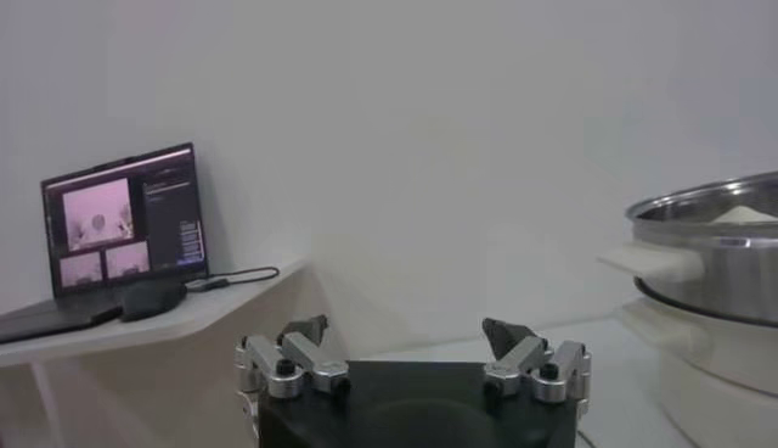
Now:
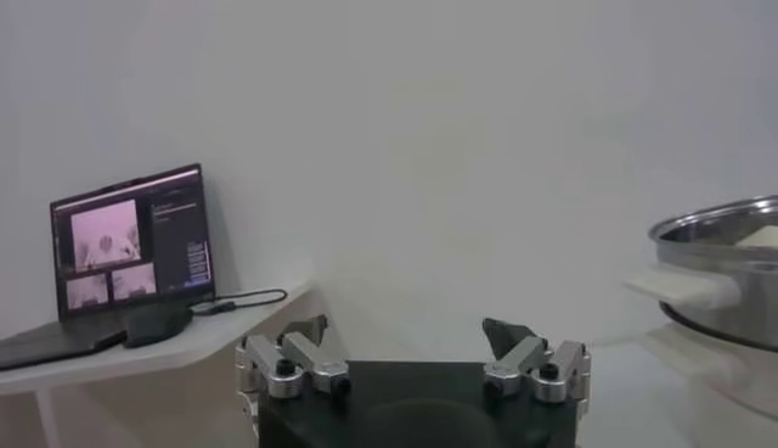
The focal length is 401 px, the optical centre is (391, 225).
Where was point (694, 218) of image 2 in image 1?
[670, 199]
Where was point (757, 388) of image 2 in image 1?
[716, 355]
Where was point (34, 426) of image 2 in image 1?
[32, 400]
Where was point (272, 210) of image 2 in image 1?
[265, 189]
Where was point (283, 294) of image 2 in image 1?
[276, 271]
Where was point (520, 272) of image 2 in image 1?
[507, 251]
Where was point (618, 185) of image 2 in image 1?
[603, 167]
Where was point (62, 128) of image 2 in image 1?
[51, 106]
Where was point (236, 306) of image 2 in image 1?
[229, 282]
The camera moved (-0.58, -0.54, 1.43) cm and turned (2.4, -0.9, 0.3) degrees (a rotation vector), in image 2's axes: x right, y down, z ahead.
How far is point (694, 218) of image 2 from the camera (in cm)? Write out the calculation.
Same point in image 1: (670, 199)
Lens distortion: small
Corrected for the turn = (670, 199) rotated by (-2.4, 0.9, -0.3) degrees = (679, 214)
Parallax in x = 679 − 694 = -15 px
Pixels from centre = 679 − 391 = 288 px
Depth = (focal length × move right − pixels from centre × move ahead) ÷ parallax = (401 × (-0.58) − 288 × 1.43) ÷ (-15) = (-232.58 − 411.84) ÷ (-15) = -644.42 ÷ (-15) = 43.0 cm
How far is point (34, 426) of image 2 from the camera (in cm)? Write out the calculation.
Same point in image 1: (32, 400)
Lens distortion: small
Corrected for the turn = (32, 400) rotated by (-2.4, 0.9, -0.3) degrees = (37, 420)
Parallax in y = 420 − 426 = -6 px, too small to triangulate
Depth by eye ≈ 88.0 cm
